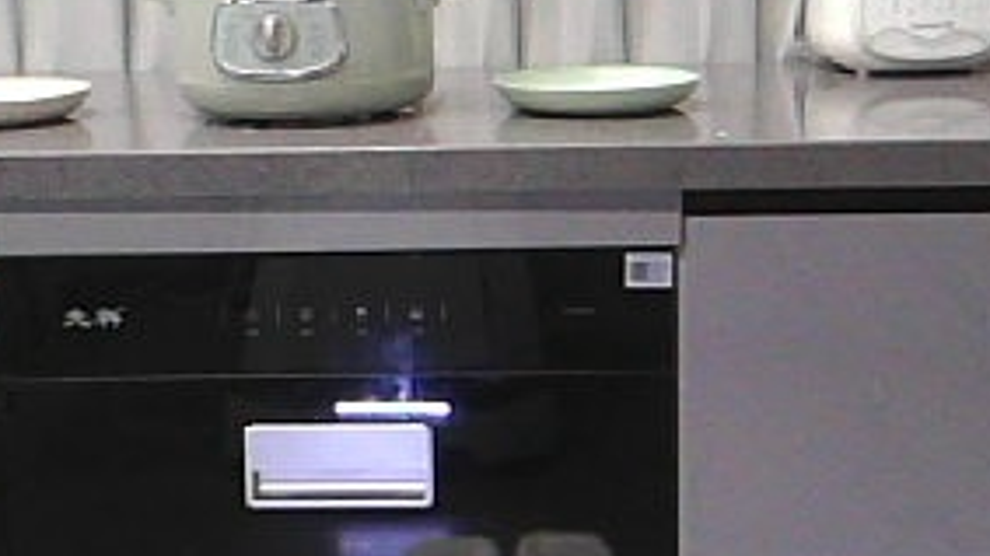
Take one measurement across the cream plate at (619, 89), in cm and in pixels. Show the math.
Physical span ~ 17.9 cm
Endpoints: (498, 89), (694, 89)
Span in the image = 694 - 498 = 196 px
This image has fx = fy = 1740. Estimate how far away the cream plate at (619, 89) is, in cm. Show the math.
Depth = focal length * physical span / span in the image = 1740 * 17.9 / 196 = 158.9 cm
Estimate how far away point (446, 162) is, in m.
1.425
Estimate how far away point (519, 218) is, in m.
1.445
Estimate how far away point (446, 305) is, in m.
1.463
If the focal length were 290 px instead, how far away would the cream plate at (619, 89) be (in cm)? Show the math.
Depth = focal length * physical span / span in the image = 290 * 17.9 / 196 = 26.5 cm
